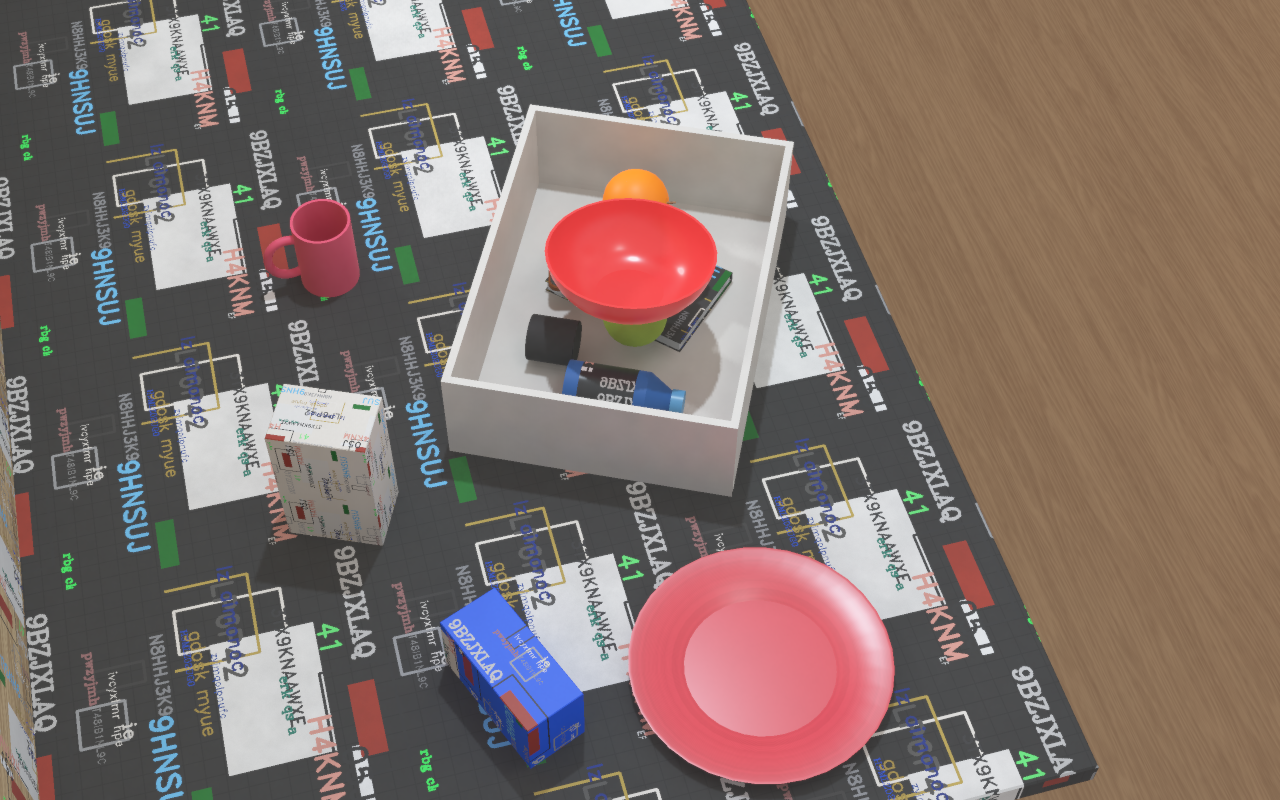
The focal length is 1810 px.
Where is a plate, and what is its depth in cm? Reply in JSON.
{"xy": [761, 665], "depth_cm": 174.4}
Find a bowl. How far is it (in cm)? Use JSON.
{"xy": [630, 259], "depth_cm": 194.2}
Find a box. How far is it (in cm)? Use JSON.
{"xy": [333, 463], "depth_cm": 171.6}
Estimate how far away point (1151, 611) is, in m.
2.74
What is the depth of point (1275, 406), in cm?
297.2
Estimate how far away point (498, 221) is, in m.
1.93
